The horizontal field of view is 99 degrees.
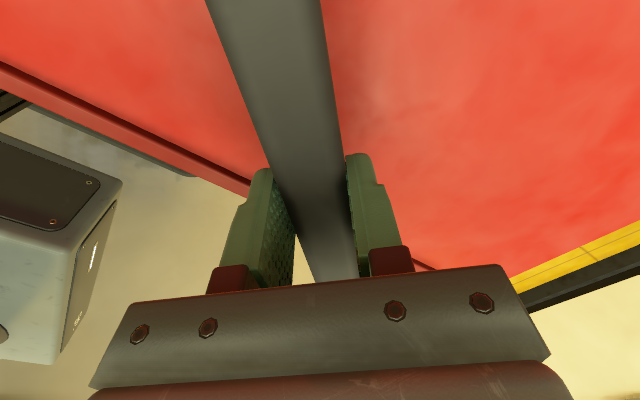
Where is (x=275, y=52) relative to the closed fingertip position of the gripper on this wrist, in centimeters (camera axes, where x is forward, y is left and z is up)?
(-5.6, 1.1, 3.7)

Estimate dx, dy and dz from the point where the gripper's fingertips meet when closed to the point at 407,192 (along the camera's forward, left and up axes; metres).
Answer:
(0.058, -0.061, 0.001)

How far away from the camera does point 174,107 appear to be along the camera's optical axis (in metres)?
0.145

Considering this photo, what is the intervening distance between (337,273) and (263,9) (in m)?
0.126

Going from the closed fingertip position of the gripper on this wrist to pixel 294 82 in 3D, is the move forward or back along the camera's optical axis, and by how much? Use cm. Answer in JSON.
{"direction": "back", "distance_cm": 5.0}

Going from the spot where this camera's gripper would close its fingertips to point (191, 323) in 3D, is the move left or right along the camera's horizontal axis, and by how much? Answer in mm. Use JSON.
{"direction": "left", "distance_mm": 30}

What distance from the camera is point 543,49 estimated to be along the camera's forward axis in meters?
0.128

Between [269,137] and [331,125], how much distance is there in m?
0.022

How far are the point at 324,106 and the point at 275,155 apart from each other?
25 millimetres

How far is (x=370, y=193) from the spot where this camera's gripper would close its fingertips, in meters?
0.040

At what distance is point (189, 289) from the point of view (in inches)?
27.62

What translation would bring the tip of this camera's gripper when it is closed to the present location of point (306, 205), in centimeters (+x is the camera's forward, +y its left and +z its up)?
(-1.5, 0.5, -0.6)

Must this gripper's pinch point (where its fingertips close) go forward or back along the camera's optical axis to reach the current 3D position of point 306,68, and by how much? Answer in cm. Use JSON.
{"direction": "back", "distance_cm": 5.3}

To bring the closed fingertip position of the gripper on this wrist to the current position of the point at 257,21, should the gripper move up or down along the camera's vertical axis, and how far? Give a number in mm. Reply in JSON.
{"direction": "up", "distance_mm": 42}

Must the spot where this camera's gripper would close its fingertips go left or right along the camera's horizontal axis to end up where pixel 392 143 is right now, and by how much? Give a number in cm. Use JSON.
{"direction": "right", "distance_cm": 4.4}

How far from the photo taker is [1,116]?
0.508m

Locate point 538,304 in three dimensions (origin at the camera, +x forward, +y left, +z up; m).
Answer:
(1.789, -1.426, -0.682)

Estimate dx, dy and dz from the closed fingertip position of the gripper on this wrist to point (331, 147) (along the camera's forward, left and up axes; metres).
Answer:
(-0.034, -0.005, 0.015)

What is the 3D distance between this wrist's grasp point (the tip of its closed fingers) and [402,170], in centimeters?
7.2

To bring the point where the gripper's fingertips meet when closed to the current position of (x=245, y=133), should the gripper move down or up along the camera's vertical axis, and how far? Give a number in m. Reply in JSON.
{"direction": "up", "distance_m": 0.034}
